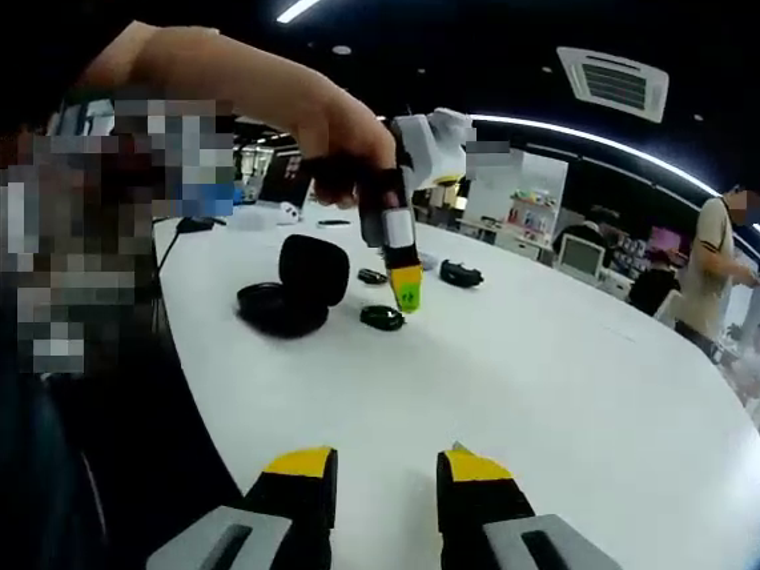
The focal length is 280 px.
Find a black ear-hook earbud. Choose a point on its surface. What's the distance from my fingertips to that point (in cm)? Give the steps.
Where the fingertips would meet: pixel (415, 432), depth ≈ 12.8 cm
Black ear-hook earbud: pixel (383, 317), depth ≈ 26.3 cm
Forward = object depth - fingertip depth = 26.3 - 12.8 = 13.5 cm
Right of the fingertips ≈ -1.9 cm
Down from the fingertips ≈ -5.6 cm
Straight-line distance = sqrt(forward^2 + right^2 + down^2) = sqrt(13.5^2 + (-1.9)^2 + (-5.6)^2) = 14.7 cm
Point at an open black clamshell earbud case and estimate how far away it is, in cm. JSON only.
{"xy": [289, 294], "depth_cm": 24.5}
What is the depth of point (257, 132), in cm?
471.6
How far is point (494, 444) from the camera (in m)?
0.150
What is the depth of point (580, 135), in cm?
263.9
